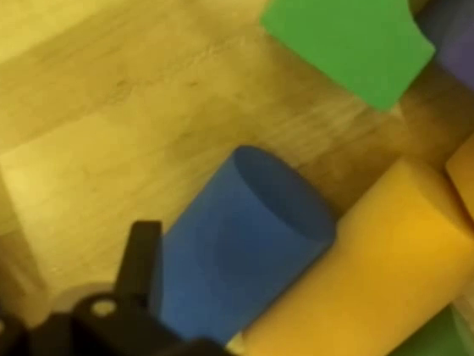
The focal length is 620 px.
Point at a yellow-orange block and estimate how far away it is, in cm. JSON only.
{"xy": [400, 264], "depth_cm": 16.3}
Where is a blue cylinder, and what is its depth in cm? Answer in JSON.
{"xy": [250, 234], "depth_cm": 16.8}
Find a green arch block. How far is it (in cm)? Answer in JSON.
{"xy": [337, 15], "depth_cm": 13.9}
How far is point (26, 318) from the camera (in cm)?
24.3
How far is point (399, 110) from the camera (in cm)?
19.0
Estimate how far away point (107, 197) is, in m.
0.215
